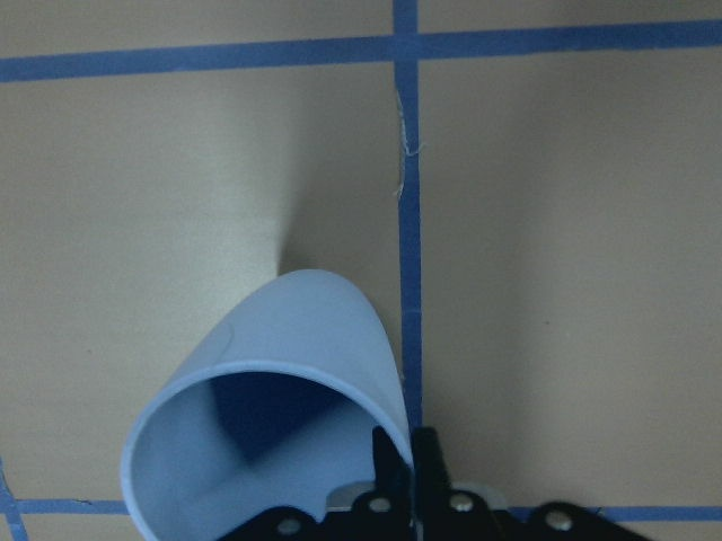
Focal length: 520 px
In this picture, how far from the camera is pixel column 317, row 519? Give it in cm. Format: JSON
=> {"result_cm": 17.1}
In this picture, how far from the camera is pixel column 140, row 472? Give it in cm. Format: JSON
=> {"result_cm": 14.5}
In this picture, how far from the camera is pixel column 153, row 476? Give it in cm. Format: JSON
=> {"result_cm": 15.2}
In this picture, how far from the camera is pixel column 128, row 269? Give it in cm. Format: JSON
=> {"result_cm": 25.6}
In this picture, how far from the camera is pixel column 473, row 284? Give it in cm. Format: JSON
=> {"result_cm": 24.6}
